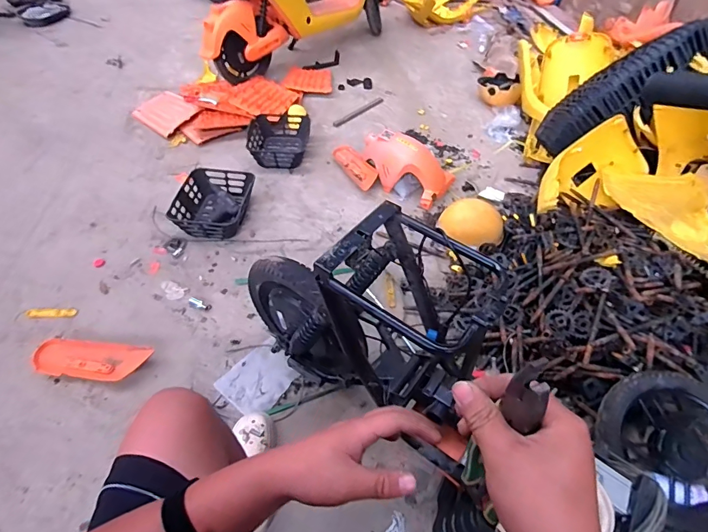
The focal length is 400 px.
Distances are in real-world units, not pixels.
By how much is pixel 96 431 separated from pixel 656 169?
221.2 cm

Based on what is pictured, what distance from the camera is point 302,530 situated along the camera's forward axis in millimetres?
977

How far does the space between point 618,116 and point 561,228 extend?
20.24 inches

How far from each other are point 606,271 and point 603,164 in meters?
0.626

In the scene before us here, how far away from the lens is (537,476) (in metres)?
0.258

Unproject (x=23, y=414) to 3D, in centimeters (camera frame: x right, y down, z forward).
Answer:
(-91.7, 41.1, 112.1)

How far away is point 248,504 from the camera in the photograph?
359 millimetres

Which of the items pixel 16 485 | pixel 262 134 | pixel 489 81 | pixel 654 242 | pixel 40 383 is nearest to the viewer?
pixel 16 485

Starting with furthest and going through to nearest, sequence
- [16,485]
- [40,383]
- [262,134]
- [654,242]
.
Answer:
[262,134]
[654,242]
[40,383]
[16,485]

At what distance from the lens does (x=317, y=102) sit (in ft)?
7.965

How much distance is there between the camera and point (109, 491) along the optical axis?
534 millimetres

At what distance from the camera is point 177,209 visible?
5.257ft

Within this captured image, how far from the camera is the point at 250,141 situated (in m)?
1.965

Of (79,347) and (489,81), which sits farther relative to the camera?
(489,81)

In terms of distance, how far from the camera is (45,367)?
118.4 centimetres

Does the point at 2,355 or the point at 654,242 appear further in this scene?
the point at 654,242

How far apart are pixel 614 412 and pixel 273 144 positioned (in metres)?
1.849

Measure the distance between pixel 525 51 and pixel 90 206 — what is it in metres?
2.323

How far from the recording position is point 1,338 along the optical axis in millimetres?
1260

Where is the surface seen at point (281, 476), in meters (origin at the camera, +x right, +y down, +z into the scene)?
(-0.065, 0.188, 0.361)

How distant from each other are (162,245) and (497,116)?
78.95 inches

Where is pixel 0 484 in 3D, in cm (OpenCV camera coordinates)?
(-88.6, 54.7, 101.5)

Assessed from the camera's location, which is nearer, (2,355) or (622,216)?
(2,355)
